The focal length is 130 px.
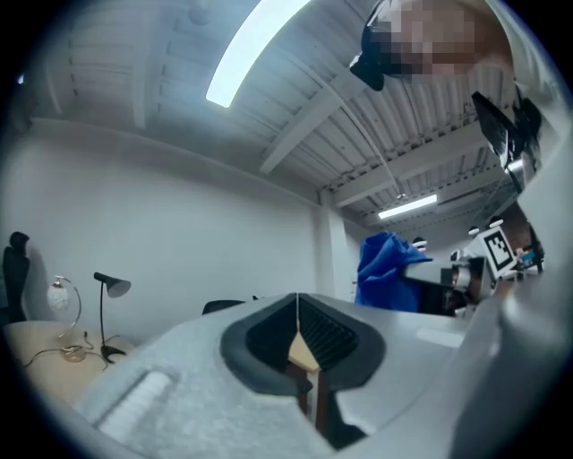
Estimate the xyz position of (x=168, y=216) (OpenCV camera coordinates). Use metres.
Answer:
(-1.053, -0.110, 0.965)

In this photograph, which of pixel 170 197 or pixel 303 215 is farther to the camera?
pixel 303 215

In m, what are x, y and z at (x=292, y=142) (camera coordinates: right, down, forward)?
(0.048, -0.945, 1.338)

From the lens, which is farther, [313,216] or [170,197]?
[313,216]

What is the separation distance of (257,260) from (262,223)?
445 millimetres

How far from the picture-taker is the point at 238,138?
150.6cm

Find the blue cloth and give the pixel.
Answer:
[387, 271]

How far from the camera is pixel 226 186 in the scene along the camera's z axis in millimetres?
1416

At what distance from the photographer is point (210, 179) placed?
131.6 centimetres

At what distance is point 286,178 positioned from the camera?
2.00 meters

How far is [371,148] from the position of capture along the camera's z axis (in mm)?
1630

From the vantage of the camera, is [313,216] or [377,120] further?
[313,216]

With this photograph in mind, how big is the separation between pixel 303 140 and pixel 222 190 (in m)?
1.22

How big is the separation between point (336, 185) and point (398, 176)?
1.09 m

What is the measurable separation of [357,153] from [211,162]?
2.00 metres

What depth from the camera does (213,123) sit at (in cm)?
125.5

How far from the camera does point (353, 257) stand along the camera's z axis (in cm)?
259.2

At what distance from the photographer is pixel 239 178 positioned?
1.55 meters
